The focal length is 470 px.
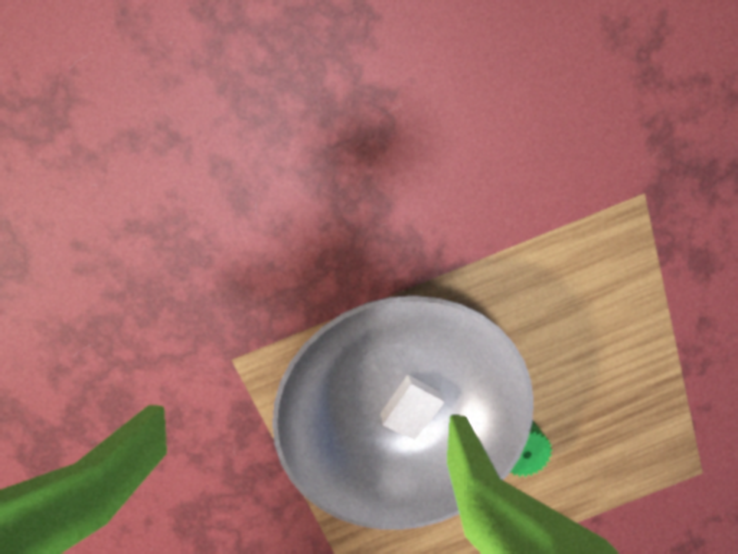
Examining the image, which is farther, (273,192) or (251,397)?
(251,397)

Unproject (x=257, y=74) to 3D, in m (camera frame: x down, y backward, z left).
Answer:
(-0.121, -0.278, 0.067)

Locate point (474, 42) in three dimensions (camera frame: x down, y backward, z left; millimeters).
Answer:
(-143, -284, -65)

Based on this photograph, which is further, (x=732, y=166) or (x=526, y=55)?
(x=732, y=166)

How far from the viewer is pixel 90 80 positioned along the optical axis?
270mm

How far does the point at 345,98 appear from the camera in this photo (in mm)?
286

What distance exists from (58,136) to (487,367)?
0.31 meters

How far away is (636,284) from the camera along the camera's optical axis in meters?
0.34

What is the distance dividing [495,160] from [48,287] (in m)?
0.30

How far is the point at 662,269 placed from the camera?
1.104ft

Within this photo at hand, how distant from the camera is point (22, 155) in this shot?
0.28 metres

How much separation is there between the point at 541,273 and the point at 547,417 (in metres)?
0.12

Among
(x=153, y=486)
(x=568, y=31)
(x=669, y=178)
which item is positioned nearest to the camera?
(x=568, y=31)

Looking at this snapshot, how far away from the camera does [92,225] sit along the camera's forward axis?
29.2 cm

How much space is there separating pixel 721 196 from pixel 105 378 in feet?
1.46

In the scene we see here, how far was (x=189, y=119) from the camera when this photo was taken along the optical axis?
28.1 cm

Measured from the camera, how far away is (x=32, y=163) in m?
0.28
